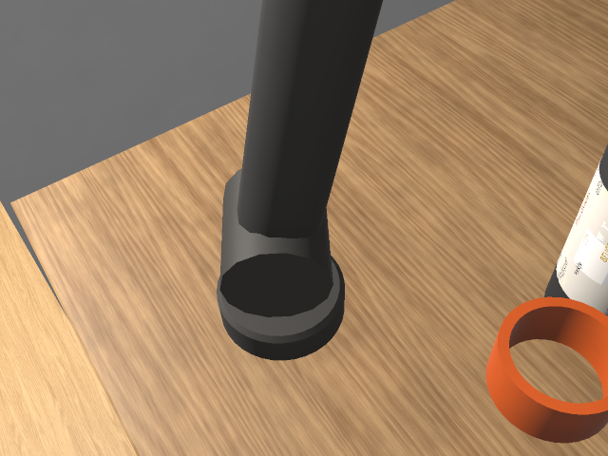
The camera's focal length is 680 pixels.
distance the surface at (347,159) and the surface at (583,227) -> 0.259 meters
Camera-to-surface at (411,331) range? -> 0.551 meters
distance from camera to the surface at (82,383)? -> 1.424 meters
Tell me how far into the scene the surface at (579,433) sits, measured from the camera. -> 0.479 meters
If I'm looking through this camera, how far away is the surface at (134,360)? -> 0.542 meters
